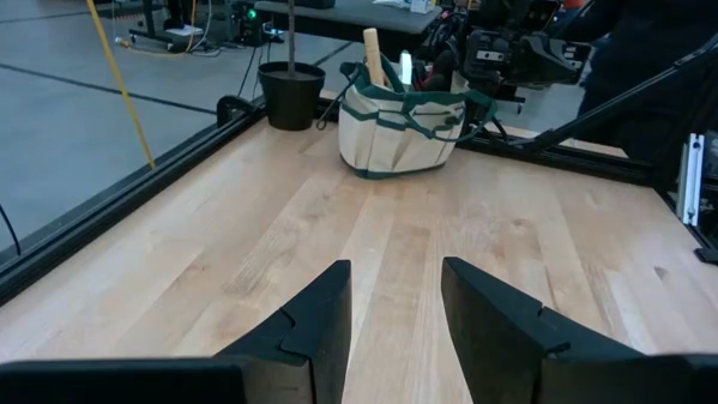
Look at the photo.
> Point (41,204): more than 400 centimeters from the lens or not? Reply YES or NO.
NO.
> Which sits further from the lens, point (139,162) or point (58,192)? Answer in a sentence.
Between point (58,192) and point (139,162), the one lying at greater depth is point (139,162).
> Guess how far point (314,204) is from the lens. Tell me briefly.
The picture puts point (314,204) at a depth of 51.3 centimeters.
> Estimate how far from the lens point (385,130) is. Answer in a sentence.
In this image, the depth of point (385,130) is roughly 52.9 centimeters.
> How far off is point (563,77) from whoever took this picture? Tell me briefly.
The picture puts point (563,77) at a depth of 46.3 centimeters.
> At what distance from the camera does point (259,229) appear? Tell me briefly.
The distance between the lens and point (259,229) is 45.5 centimeters.
